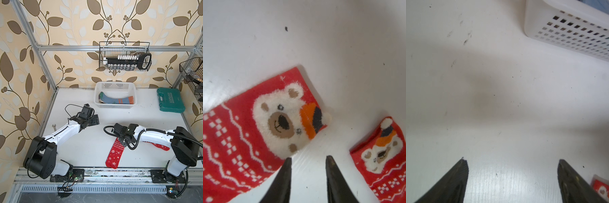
The white basket at pixel (596, 40) — left of the gripper or not?
=> no
From the wrist camera's point of view, how high or low is the white basket at pixel (596, 40) relative to the gripper's aim? Use centimeters.
=> Nudge it 8.7 centimetres up.
After going 20 centimetres forward, am I still short of the white basket at pixel (596, 40)?
=> no
